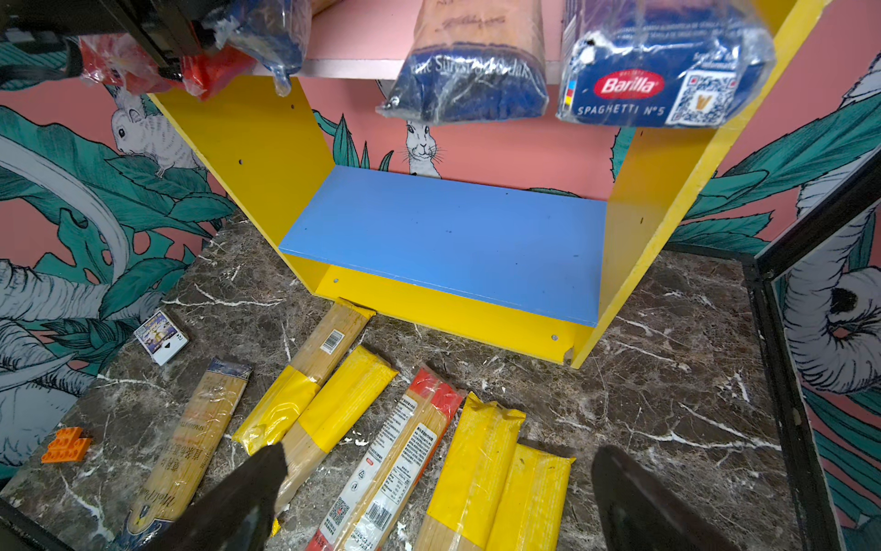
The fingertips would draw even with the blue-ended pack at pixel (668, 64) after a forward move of 8.2 cm.
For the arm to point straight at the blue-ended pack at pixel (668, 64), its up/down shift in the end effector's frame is 10.6 cm up.
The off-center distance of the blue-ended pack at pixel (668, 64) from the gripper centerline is 9.0 cm to the right.
